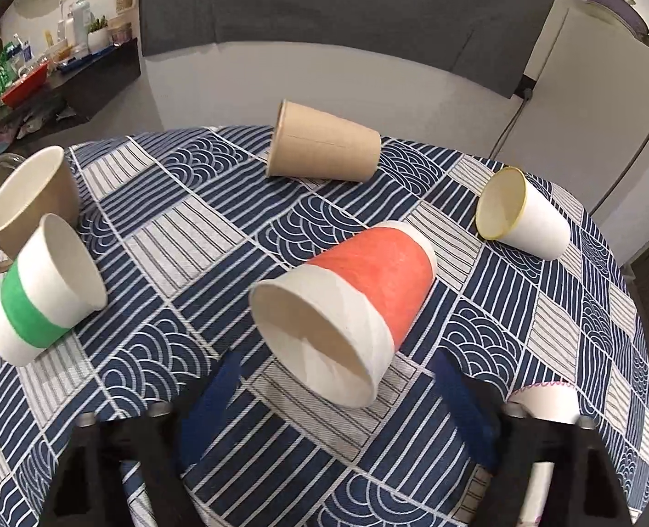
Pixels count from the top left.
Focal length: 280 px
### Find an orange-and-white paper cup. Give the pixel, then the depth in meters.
(350, 308), 0.103 meters

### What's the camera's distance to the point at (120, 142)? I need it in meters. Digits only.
0.257

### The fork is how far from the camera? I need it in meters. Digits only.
Fork not visible.

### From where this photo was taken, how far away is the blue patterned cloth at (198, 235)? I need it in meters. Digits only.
0.198

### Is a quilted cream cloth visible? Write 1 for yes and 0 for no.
0

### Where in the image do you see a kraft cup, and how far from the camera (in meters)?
(323, 142), 0.204 meters

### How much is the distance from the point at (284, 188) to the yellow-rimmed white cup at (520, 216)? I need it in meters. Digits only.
0.202

